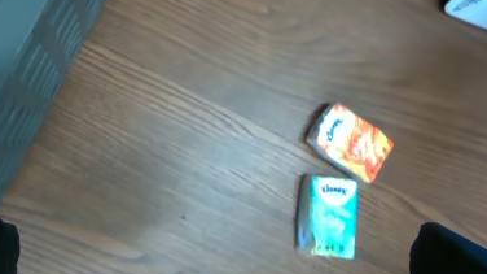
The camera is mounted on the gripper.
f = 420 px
Q1. Could a parallel gripper set to 40 millimetres close around the teal printed packet?
[a] No
[b] Yes
A1. a

